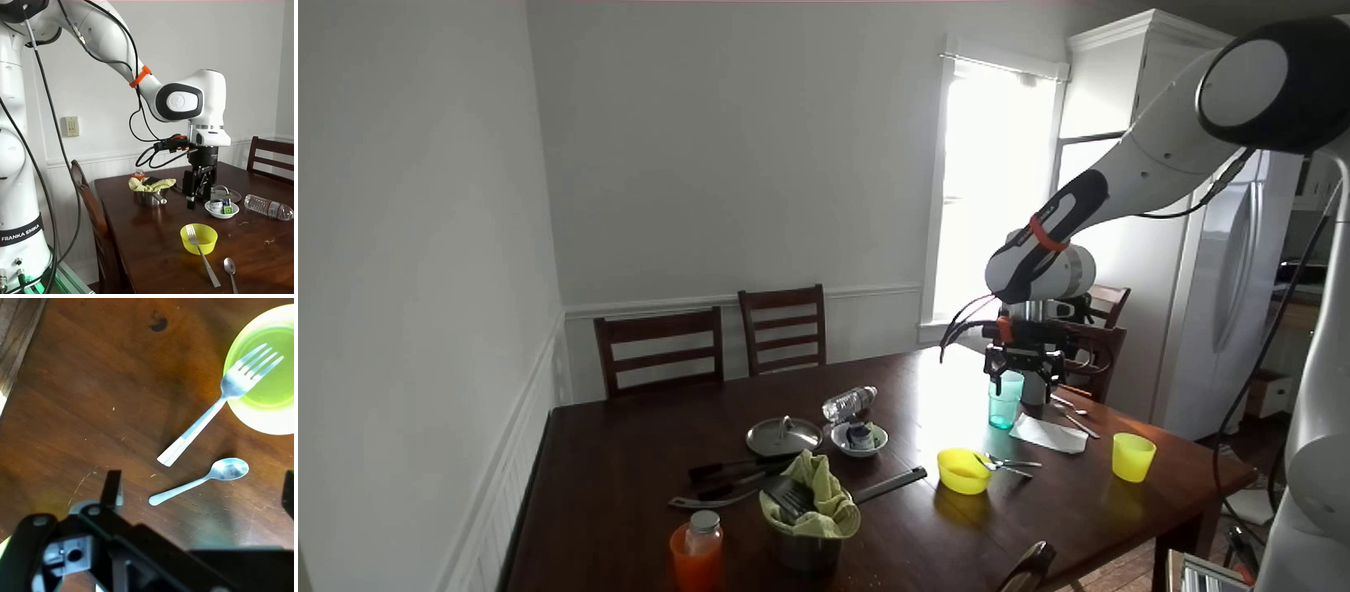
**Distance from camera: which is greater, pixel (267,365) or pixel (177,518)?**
Pixel (177,518) is the more distant one.

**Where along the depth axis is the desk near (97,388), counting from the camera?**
I'd estimate 355 mm.

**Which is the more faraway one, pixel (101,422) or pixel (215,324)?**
Pixel (101,422) is further away.

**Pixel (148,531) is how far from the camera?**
Approximately 96 mm.

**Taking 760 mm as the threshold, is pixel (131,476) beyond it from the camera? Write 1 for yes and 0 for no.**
0

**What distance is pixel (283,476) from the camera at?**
Depth: 373 mm.

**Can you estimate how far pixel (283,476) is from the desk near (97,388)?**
252 mm or so.

